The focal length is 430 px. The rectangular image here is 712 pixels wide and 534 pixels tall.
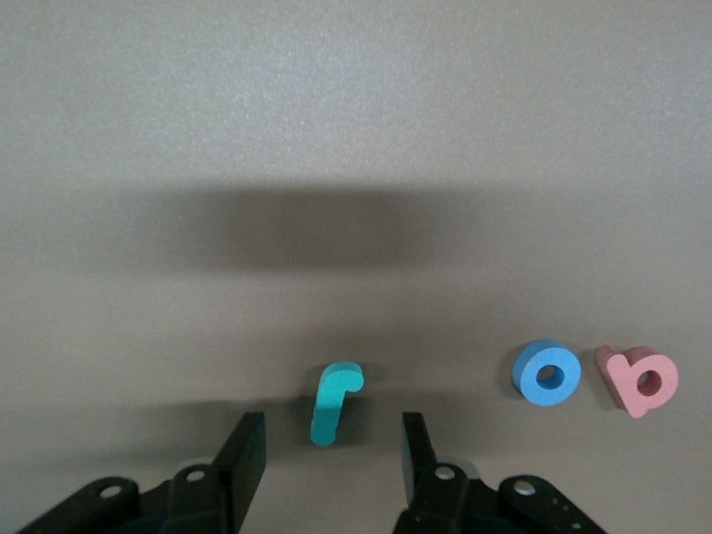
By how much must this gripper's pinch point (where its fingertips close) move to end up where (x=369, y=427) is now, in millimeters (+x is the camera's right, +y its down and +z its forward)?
(14, -1, 6)

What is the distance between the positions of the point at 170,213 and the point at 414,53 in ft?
0.313

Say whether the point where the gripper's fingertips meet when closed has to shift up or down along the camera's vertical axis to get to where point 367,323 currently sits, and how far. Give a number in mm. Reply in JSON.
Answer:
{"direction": "up", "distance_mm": 43}

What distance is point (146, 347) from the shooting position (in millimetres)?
154

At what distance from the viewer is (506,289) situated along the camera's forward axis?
6.35 inches

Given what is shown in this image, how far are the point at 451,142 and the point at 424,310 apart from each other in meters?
0.060

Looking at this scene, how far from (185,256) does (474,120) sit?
0.357ft

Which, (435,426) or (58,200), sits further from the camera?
(435,426)

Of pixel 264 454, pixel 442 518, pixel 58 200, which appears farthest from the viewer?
pixel 264 454

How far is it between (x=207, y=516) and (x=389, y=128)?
120 millimetres

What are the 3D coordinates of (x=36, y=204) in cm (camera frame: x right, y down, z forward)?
(-10.5, -2.2, 13.9)

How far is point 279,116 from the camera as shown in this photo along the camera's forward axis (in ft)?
0.457

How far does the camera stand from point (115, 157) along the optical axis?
0.452ft

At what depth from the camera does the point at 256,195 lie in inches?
5.69

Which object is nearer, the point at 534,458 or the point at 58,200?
the point at 58,200

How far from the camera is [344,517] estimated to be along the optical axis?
0.180 meters

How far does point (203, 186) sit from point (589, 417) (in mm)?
177

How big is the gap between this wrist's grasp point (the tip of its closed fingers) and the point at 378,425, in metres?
0.019

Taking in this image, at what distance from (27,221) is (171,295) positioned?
0.167ft

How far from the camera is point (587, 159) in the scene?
0.498 feet

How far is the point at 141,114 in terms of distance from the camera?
13.5 cm

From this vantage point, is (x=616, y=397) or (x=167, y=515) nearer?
(x=167, y=515)

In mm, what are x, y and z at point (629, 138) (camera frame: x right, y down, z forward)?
(95, -47, 151)

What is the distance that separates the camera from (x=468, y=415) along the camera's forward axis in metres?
0.173

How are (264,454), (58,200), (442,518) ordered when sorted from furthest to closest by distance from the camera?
(264,454)
(58,200)
(442,518)

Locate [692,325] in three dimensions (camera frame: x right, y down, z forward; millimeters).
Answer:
(134, 22, 172)

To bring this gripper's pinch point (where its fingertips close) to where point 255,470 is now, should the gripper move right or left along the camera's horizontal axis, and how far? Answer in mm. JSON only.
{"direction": "left", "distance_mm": 26}
